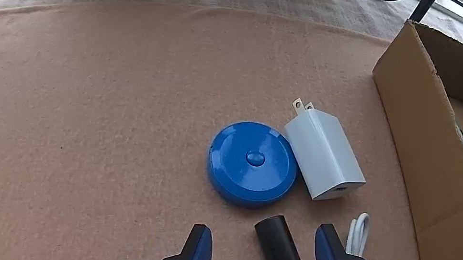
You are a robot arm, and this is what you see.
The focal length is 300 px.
[request] What width must the gripper clear to close on the blue round disc?
[reply] ~0.05m
[request] Which has the larger distance to the camera, the black cylinder or the blue round disc?
[reply] the blue round disc
[request] What distance is the cardboard box from the camera at?
[reply] ~0.16m
